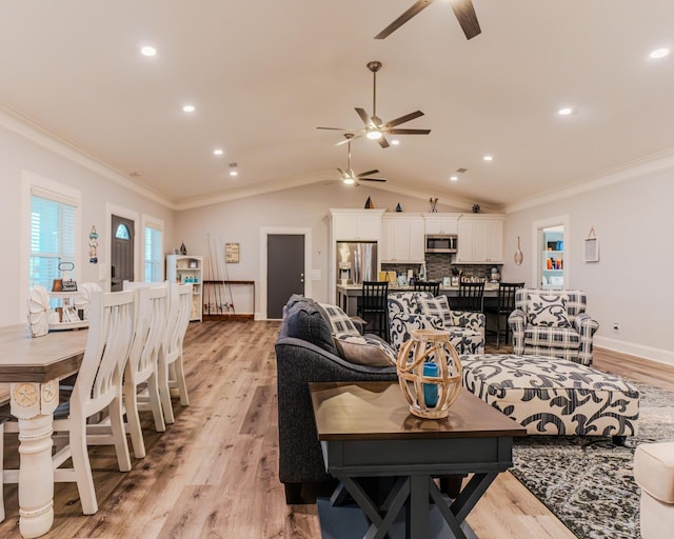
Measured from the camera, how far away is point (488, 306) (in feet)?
20.8

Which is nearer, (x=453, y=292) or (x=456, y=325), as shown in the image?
(x=456, y=325)

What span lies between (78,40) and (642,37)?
429 centimetres

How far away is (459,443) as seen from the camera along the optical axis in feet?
4.30

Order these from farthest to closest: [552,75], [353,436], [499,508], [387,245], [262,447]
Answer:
[387,245], [552,75], [262,447], [499,508], [353,436]

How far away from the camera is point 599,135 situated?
4.81m

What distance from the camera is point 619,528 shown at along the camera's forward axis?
1.69 meters

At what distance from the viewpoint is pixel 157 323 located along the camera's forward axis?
8.71ft

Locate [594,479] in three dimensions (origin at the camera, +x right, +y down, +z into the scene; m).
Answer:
(1.33, 1.08, 2.10)

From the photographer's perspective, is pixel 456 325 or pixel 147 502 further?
pixel 456 325

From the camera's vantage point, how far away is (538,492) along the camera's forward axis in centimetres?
199

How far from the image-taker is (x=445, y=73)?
4066 millimetres

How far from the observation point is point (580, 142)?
5.09m

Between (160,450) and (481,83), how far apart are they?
426 cm

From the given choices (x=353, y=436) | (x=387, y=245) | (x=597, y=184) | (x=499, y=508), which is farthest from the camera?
(x=387, y=245)

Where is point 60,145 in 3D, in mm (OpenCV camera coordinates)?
(-3196, -1431, 4711)

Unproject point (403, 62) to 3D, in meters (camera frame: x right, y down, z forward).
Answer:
(0.66, -2.03, 4.00)

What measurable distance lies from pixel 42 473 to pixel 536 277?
24.7 ft

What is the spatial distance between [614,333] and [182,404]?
5.60 metres

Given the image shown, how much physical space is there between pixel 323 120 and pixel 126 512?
5044mm

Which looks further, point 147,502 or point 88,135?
point 88,135

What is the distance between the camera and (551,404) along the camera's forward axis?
8.11 feet

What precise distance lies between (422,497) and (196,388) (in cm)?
293
